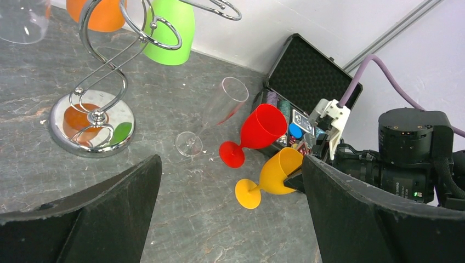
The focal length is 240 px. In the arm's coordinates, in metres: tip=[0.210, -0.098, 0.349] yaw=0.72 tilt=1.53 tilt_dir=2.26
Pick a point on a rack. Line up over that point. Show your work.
Rack: at (96, 137)
Where the gripper would land: (127, 250)
Error right in the image: about -0.103 m
Error up in the image: about 0.177 m
Image right, in the arm's axes = (cos(yaw), sin(yaw)) = (cos(0.72), sin(0.72)) = (0.752, 0.659)
Image up, in the arm's axes = (-sin(yaw), cos(yaw)) = (-0.659, 0.752)
Move = error right * image right + error up * image up = -0.103 * (0.752, 0.659) + 0.177 * (-0.659, 0.752) = (-0.194, 0.065) m
Goal = tip + move = (0.210, -0.098) + (-0.194, 0.065) = (0.016, -0.033) m
Length of the move = sqrt((-0.194)^2 + 0.065^2) = 0.205 m
Lined up before moving (within 0.02 m)? 0.205 >= 0.02, so no
